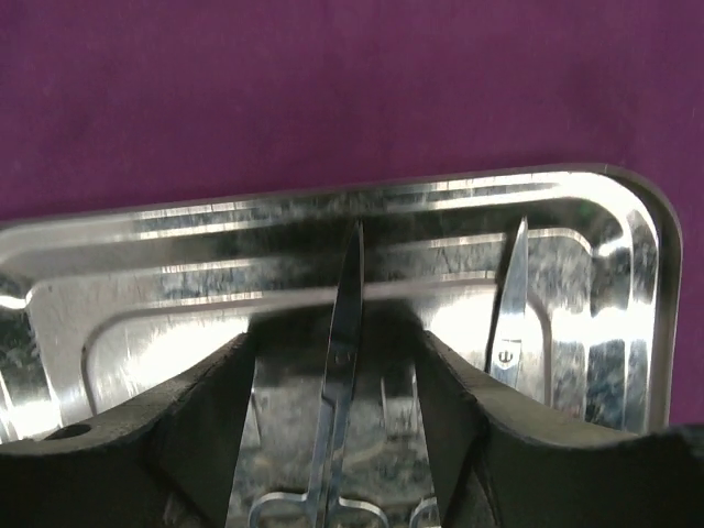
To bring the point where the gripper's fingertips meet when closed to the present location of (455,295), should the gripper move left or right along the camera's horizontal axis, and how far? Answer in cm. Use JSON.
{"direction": "right", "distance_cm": 4.1}

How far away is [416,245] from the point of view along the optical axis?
142 mm

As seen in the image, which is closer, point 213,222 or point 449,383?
point 449,383

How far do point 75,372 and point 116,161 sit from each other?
77 millimetres

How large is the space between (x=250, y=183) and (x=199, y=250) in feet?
0.093

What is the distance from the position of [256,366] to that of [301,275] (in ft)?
0.123

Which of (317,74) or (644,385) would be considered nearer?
(317,74)

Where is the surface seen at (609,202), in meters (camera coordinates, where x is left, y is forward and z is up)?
(-0.081, 0.137, 0.021)

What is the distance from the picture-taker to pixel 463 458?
0.087 m

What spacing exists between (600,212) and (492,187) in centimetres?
3.6

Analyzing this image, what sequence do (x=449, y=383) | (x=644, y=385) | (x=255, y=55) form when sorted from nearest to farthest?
(x=449, y=383) → (x=255, y=55) → (x=644, y=385)

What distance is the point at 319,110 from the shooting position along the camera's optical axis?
132 millimetres

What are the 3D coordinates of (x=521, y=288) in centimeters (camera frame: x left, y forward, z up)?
(-5.5, 14.4, -0.7)

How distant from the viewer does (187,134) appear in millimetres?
134

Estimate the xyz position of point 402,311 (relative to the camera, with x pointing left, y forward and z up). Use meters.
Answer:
(-0.015, 0.147, -0.015)

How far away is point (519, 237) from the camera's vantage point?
5.54 inches

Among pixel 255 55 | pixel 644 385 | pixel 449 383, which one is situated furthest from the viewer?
pixel 644 385

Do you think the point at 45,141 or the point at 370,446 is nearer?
the point at 45,141

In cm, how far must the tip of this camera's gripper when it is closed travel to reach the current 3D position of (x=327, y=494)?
6.5

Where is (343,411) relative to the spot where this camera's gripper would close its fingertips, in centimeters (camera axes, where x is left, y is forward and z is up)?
(-0.3, 0.7, -2.8)

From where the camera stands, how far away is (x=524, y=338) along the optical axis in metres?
0.148

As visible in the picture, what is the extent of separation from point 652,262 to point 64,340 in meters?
0.204

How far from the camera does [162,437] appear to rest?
0.245 ft

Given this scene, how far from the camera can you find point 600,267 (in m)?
0.142

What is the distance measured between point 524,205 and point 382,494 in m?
0.119

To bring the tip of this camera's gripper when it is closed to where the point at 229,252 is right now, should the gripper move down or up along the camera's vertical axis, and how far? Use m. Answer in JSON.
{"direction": "up", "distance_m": 0.029}

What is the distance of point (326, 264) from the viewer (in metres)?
0.143
